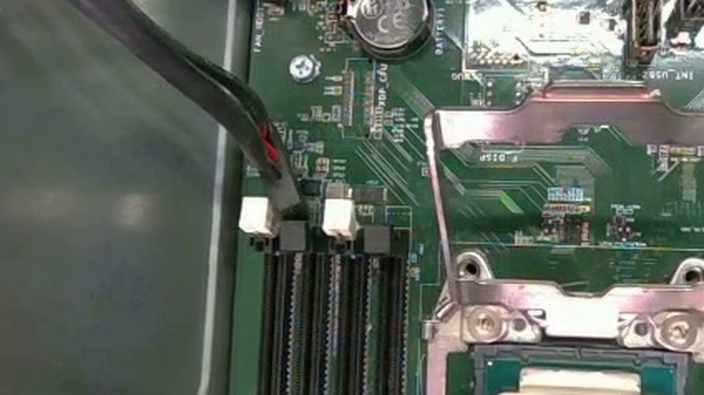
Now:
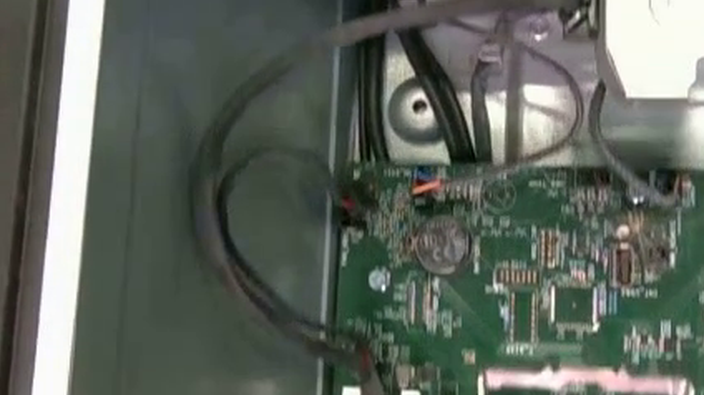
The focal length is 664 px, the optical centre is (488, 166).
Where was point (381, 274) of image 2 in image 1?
[307, 61]
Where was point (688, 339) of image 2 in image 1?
out of view
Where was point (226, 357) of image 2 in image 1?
out of view
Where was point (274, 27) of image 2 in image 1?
out of view
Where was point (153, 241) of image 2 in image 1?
out of view
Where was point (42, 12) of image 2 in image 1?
out of view
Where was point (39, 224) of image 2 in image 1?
out of view
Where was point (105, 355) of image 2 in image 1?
out of view
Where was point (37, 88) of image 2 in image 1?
out of view
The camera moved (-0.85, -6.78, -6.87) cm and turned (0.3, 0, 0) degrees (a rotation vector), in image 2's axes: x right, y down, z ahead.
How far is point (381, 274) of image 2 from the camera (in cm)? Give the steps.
In image 1: (307, 61)
Lens distortion: small
Corrected for the turn = (307, 61) rotated by (-0.3, 0, 0) degrees = (307, 65)
Parallax in y = 65 - 274 = -209 px
Pixels from centre = 65 - 166 = -101 px
Depth = (focal length * move down - pixels from centre * move ahead) / parallax = (664 * (-6.78) - (-101) * (-6.87)) / (-209) = (-4501.92 - 693.87) / (-209) = -5195.79 / (-209) = 24.9 cm
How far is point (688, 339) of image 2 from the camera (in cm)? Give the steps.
In image 1: out of view, so can't triangulate
Depth: about 23.3 cm
